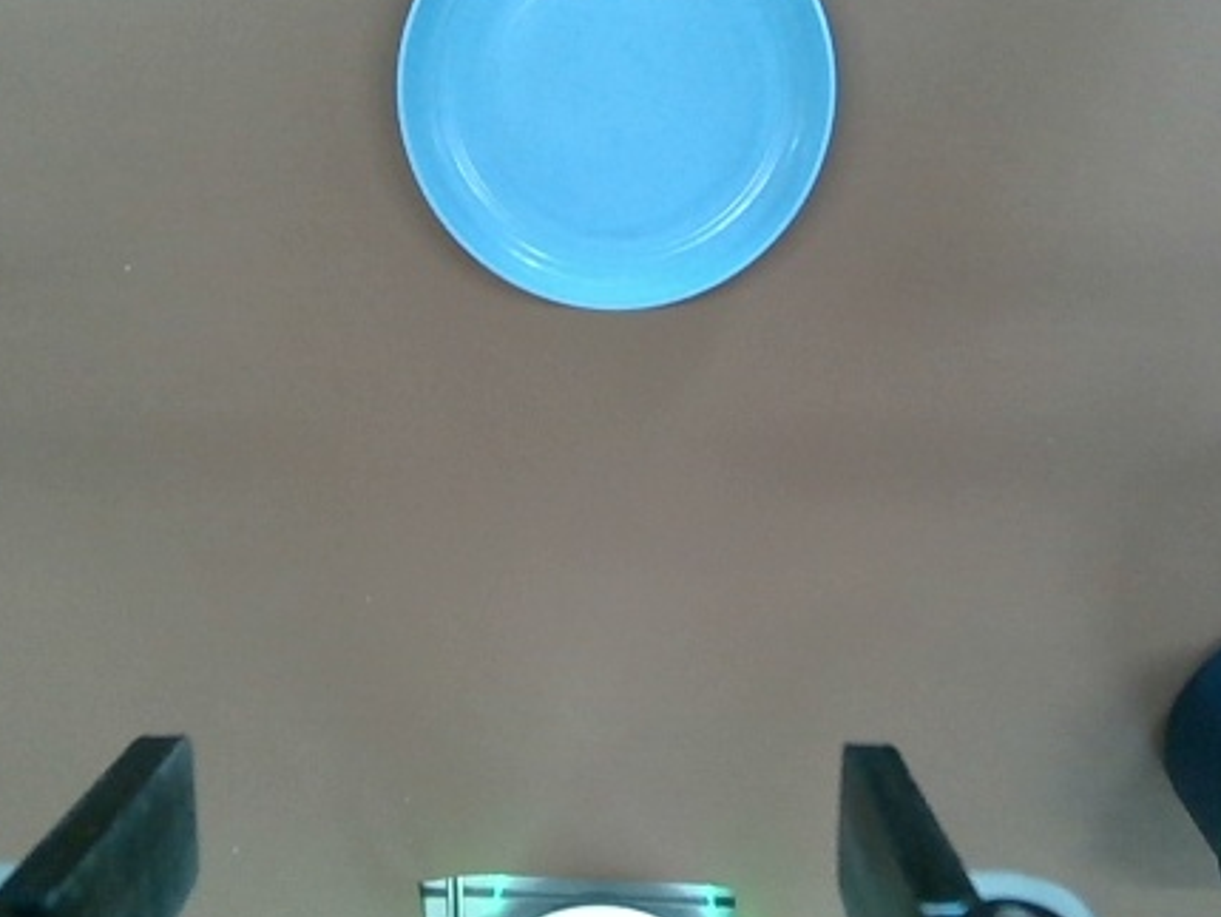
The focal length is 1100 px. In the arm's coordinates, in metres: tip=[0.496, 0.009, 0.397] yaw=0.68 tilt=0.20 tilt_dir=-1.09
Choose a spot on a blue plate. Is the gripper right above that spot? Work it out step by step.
Blue plate: pixel (620, 86)
Where the gripper would land: (602, 242)
Offset right in the image ≈ 0.009 m
Offset up in the image ≈ 0.074 m
Image right, in the arm's axes = (cos(yaw), sin(yaw)) = (cos(0.68), sin(0.68)) = (0.778, 0.629)
Image up, in the arm's axes = (-sin(yaw), cos(yaw)) = (-0.629, 0.778)
Move = offset right * image right + offset up * image up = 0.009 * (0.778, 0.629) + 0.074 * (-0.629, 0.778) = (-0.040, 0.063) m
New position = tip + move = (0.496, 0.009) + (-0.040, 0.063) = (0.456, 0.072) m
Length of the move = sqrt((-0.040)^2 + 0.063^2) = 0.075 m
Lined up (within 0.02 m)? 0.075 >= 0.02, so no
